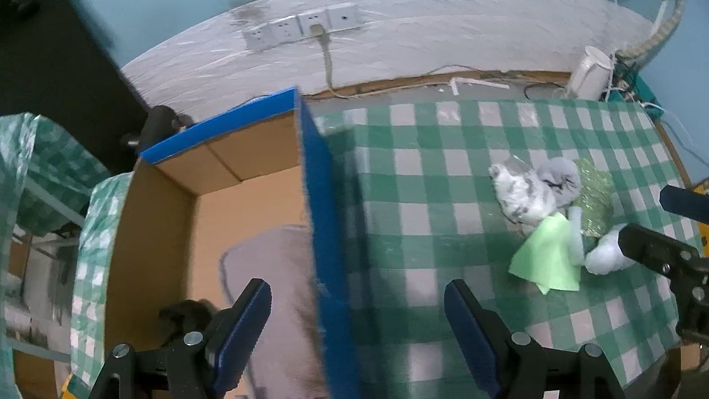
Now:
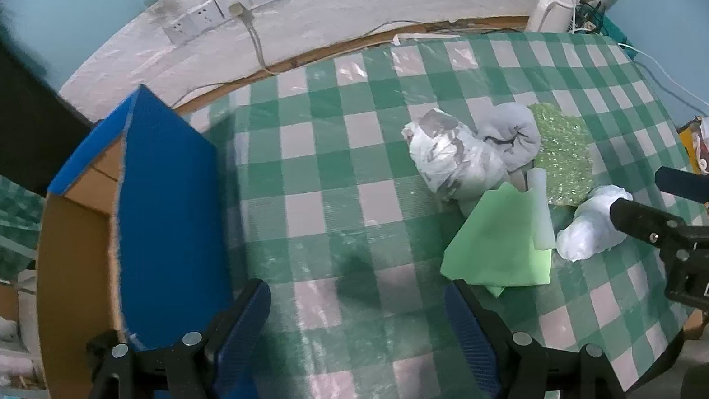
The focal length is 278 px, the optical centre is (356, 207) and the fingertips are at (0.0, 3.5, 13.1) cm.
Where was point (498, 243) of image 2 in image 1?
[547, 256]
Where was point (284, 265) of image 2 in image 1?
[399, 255]
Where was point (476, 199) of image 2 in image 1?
[535, 223]
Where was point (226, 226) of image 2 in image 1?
[344, 221]
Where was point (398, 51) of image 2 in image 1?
[483, 105]
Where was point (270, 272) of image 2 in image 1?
[387, 259]
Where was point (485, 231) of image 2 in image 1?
[539, 247]
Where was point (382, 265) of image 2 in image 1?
[468, 263]
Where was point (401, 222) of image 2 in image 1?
[482, 234]
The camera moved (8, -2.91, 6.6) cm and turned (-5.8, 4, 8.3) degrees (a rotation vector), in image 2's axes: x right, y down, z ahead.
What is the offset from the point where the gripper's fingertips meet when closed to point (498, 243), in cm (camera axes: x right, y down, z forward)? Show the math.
In image 1: (547, 256)
Lens distortion: noticeable, but triangulation still works here
With the camera's turn undone = (547, 256) rotated by (5.8, -4, -8.3) degrees = (521, 201)
Parallax in y = 201 − 243 = -42 px
Pixels from centre = 201 − 207 = -6 px
Depth = (focal length × move down − pixels from centre × move ahead) ÷ parallax = (278 × (-2.91) − (-6) × 6.6) ÷ (-42) = (-808.98 − (-39.6)) ÷ (-42) = -769.38 ÷ (-42) = 18.3 cm
Right of the camera ≈ 10.4 cm
Down from the camera ≈ 2.6 cm
Offset = (right, down, depth) − fingertips = (10.4, 2.6, 18.3) − (0.0, 3.5, 13.1) = (10.4, -0.9, 5.2) cm
Would the fingertips close on that exact spot? no
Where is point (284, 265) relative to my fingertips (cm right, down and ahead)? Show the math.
In image 1: (399, 255)
Lens distortion: small
With the camera's turn undone = (399, 255) rotated by (5.8, -4, -8.3) degrees = (383, 221)
Parallax in x = 383 − 284 = 99 px
Pixels from centre = 383 − 356 = 27 px
Depth = (focal length × move right − pixels from centre × move ahead) ÷ parallax = (278 × 8 − 27 × 6.6) ÷ 99 = (2224 − 178.2) ÷ 99 = 2045.8 ÷ 99 = 20.7 cm
Right of the camera ≈ -5.5 cm
Down from the camera ≈ 4.4 cm
Offset = (right, down, depth) − fingertips = (-5.5, 4.4, 20.7) − (0.0, 3.5, 13.1) = (-5.5, 0.9, 7.6) cm
Would the fingertips close on that exact spot? no
